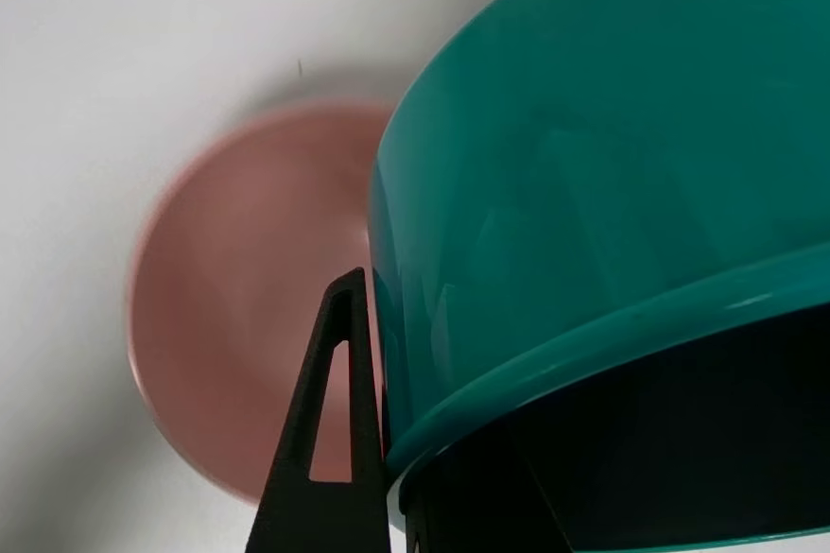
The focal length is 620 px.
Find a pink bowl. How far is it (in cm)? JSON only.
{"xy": [257, 229], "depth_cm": 25.6}
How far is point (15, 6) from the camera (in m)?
0.256
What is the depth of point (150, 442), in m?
0.295
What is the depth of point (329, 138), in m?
0.227
